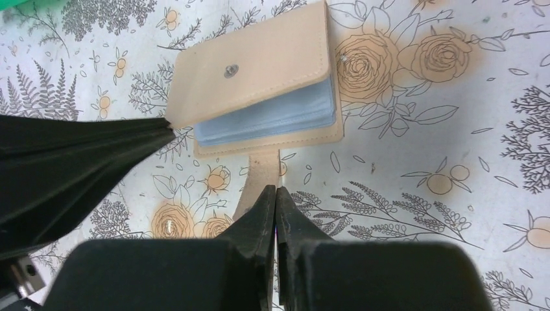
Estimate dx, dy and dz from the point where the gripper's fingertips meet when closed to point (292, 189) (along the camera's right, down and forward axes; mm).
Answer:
(10, 1, 26)

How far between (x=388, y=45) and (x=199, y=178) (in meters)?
0.149

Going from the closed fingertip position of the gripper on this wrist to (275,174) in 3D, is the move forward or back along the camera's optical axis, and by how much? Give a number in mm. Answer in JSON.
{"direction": "forward", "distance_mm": 29}

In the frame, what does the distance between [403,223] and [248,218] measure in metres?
0.096

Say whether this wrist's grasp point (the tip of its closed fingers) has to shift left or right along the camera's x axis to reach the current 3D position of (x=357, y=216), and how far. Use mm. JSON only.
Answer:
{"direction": "right", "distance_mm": 46}

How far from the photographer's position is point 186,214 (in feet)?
0.670

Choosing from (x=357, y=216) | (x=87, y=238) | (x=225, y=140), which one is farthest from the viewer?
(x=87, y=238)

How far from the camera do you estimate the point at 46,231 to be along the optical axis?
13.2 cm

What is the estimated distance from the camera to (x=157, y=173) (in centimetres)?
21.6

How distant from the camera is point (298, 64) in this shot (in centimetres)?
13.5

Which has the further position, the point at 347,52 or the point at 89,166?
the point at 347,52

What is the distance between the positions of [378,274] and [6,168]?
0.120 meters

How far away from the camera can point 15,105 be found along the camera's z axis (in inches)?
11.47

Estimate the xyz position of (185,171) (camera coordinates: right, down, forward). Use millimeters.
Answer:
(-68, 9, 206)

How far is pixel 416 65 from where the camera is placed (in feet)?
0.499

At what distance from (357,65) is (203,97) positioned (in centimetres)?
9.0

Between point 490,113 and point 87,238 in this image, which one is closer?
point 490,113

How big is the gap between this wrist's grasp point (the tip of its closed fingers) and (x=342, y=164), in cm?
4.4

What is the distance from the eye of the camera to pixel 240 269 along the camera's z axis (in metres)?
0.041

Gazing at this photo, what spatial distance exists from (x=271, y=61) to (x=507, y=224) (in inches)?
5.54

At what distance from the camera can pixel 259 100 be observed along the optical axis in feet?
0.460

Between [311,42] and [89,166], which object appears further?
[311,42]

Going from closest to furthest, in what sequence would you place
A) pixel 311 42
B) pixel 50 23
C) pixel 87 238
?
pixel 311 42 < pixel 87 238 < pixel 50 23

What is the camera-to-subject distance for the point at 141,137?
13.8cm

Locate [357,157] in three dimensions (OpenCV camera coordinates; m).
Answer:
(0.046, -0.001, 0.162)

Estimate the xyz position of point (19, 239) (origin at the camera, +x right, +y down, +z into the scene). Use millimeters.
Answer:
(-107, 34, 115)

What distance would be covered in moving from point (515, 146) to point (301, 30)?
0.392 ft
